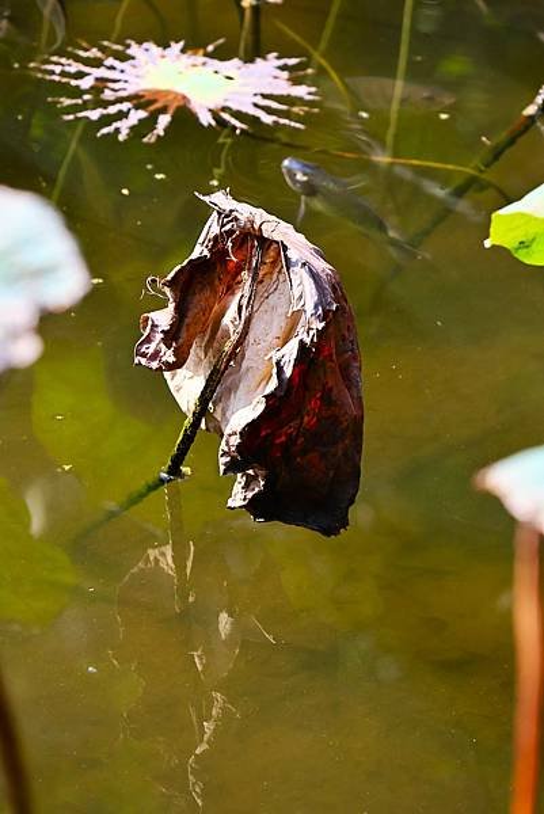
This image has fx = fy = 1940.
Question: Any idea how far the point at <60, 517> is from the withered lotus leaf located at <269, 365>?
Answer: 0.25 m

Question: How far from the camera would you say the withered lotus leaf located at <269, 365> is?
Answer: 1.53 m

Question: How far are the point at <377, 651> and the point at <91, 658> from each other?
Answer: 0.23 m

